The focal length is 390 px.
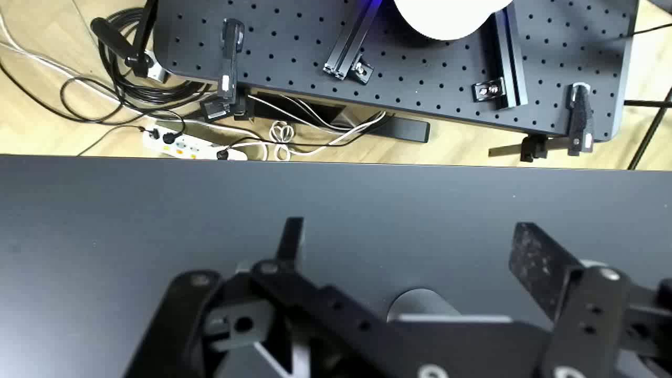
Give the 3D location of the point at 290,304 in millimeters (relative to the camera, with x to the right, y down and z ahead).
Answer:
(-12, 28, 94)

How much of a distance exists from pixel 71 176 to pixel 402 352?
54.6 cm

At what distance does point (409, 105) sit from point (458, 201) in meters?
0.156

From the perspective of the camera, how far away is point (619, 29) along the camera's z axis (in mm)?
579

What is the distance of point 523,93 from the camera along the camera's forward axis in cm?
53.4

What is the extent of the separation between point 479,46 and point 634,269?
0.431 metres

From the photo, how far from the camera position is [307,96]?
529 mm

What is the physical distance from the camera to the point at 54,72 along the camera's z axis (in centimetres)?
110.1

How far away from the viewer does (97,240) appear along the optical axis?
499 mm

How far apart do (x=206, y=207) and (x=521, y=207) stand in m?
0.454

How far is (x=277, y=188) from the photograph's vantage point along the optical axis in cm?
52.5

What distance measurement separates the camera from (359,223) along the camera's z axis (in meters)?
0.543

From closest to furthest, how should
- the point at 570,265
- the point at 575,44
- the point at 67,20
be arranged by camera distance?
the point at 570,265, the point at 575,44, the point at 67,20

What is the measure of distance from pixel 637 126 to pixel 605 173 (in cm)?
120.4

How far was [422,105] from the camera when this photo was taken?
0.542 metres

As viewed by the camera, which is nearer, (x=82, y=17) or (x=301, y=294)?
(x=301, y=294)

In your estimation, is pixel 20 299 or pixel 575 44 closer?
pixel 20 299

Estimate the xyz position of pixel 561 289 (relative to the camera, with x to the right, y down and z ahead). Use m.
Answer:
(0.073, 0.032, 0.126)

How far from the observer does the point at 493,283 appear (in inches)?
22.76

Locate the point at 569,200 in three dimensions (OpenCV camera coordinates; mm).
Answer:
(352, 15, 587)

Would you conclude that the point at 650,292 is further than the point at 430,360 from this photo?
Yes

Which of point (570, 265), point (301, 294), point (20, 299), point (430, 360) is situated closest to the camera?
point (430, 360)

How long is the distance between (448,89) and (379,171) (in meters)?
0.152
